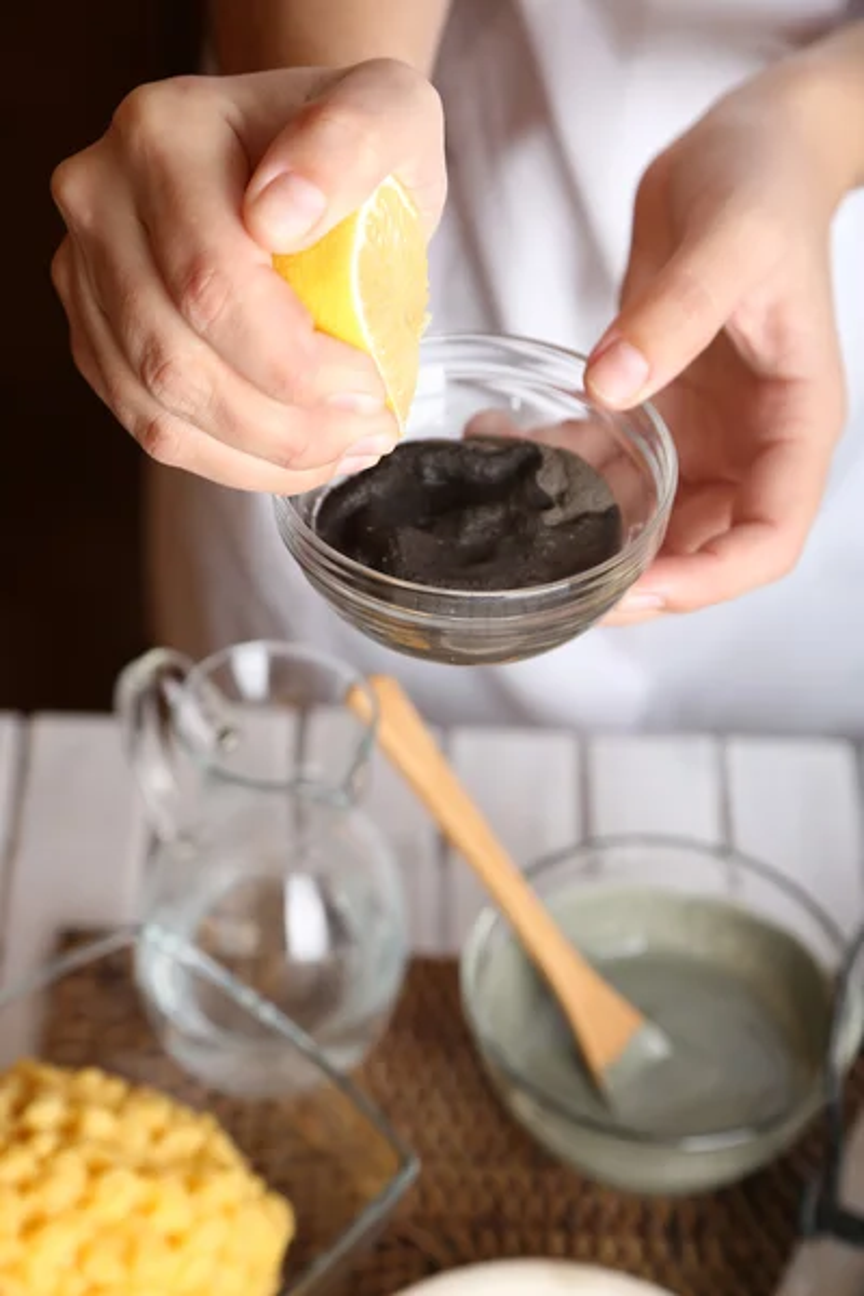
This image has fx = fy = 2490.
The image puts the glass bowl located at [534, 417] at a depth of 611 mm.
The image puts the glass jug at a depth of 737 mm.
The image puts the lemon half at a depth of 522 mm.
The image puts pixel [795, 16] at a depth of 779 mm.
The image puts pixel [826, 154] at a depth of 697 mm.
The image puts pixel [582, 495] at a depth of 569 mm.
